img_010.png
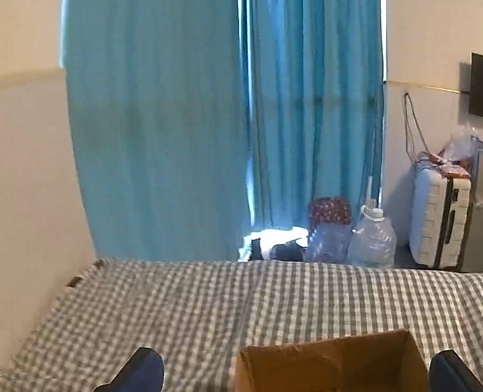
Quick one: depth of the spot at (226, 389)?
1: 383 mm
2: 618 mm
1
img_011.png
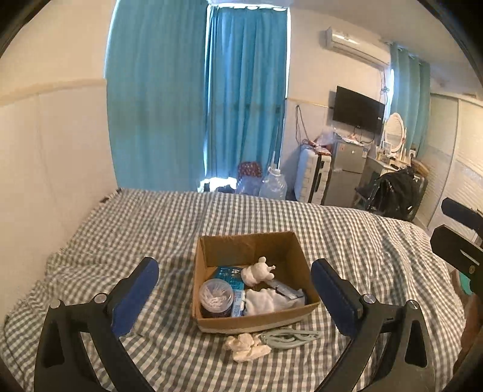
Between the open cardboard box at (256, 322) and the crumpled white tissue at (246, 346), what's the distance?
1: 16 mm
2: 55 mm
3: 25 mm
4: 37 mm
2
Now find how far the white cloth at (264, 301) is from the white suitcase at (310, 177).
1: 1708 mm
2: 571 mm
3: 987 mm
1
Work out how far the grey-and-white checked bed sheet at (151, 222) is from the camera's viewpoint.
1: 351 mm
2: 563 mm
2
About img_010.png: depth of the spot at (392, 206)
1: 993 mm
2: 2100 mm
2
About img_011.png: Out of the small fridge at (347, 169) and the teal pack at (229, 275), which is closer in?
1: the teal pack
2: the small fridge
1
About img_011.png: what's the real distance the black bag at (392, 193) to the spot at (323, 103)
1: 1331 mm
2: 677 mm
1
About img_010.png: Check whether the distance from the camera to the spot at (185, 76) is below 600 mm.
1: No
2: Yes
1
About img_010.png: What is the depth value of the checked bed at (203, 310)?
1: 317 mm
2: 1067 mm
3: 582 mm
3
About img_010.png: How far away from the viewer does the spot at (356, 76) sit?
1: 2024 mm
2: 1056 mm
1
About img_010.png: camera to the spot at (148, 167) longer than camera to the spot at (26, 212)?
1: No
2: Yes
2
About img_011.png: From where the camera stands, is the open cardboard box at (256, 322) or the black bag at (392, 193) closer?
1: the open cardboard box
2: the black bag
1
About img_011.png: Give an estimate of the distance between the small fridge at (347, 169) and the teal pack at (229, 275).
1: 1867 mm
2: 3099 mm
1
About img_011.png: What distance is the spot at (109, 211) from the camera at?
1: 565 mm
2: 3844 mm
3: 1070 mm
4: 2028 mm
1
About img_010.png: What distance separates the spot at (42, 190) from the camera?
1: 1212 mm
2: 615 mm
2
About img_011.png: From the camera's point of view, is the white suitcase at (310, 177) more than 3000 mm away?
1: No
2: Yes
1
